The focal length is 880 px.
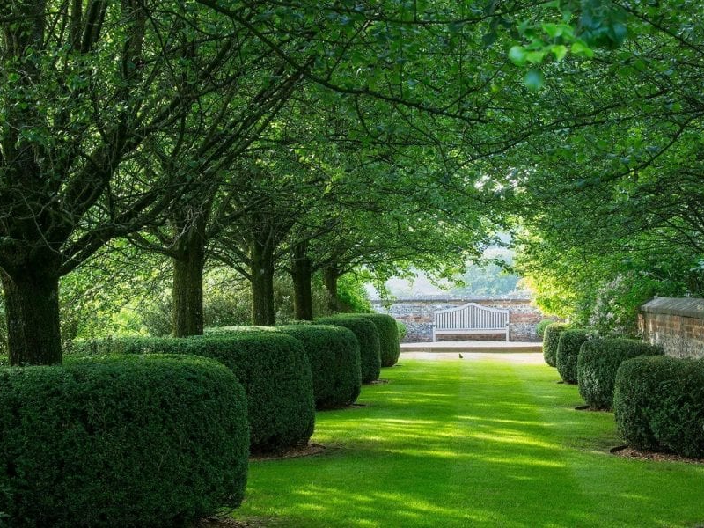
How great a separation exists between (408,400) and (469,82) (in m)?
12.8

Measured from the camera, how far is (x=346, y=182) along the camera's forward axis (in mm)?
9547

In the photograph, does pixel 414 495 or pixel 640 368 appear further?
pixel 640 368

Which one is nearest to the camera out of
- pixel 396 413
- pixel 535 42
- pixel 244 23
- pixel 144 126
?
pixel 535 42

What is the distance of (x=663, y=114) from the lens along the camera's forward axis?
6.72 metres

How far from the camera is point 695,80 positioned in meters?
7.42

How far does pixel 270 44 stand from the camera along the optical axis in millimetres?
4822

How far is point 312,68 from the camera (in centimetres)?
646

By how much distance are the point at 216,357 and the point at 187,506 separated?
414 cm

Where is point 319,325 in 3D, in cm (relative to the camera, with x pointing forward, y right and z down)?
(1781, -67, 124)

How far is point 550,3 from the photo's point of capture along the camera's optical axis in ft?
8.98

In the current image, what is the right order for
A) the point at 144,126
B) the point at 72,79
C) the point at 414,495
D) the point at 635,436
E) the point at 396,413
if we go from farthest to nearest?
1. the point at 396,413
2. the point at 635,436
3. the point at 414,495
4. the point at 144,126
5. the point at 72,79

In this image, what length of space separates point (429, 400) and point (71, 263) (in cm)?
1187

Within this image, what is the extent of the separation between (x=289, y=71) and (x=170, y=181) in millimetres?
1365

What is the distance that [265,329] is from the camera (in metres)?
14.0

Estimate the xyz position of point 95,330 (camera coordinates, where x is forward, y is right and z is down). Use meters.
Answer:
(19.03, -5.56, 1.44)

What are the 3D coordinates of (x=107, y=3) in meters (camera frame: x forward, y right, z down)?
(7.09, -1.97, -2.10)

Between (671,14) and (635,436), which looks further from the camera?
(635,436)

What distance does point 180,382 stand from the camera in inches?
279

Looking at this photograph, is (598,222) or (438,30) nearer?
(438,30)

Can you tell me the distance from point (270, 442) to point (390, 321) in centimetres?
1648

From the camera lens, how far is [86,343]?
11615 millimetres

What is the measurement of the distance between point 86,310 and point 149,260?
5.27 feet
